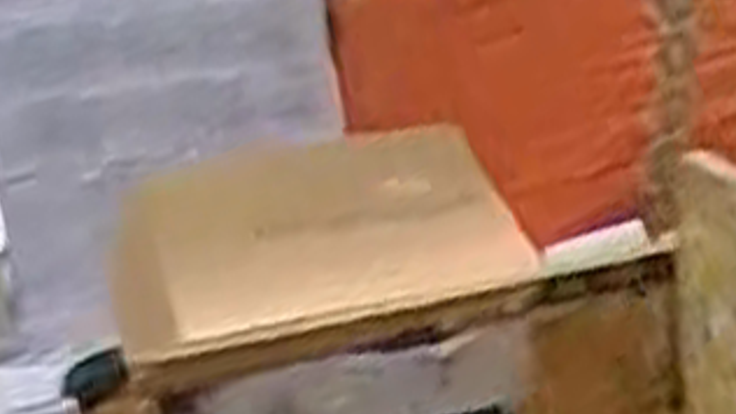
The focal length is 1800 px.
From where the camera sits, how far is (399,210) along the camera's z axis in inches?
54.67

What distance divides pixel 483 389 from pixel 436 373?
0.109 ft

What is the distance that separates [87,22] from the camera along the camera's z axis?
2858 mm

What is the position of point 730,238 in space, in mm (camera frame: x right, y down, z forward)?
(218, 18, 1075)

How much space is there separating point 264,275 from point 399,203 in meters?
0.116

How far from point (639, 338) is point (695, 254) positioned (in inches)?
2.63

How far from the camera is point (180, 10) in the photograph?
9.393 ft

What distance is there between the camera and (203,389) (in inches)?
44.62

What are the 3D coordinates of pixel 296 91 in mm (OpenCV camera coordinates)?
(-110, -179, 2859)

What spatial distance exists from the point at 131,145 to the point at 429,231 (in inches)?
63.16

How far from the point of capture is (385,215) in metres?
1.387

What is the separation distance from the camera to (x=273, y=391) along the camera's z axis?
1090mm

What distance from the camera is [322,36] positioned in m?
2.911

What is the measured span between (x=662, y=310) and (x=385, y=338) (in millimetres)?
190

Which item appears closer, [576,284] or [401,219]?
[576,284]

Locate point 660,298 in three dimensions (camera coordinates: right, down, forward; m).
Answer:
(0.193, 0.060, 1.183)

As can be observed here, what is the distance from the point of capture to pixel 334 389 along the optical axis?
1.115 metres

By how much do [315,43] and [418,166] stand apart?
1.561m

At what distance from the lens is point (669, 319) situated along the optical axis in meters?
1.192
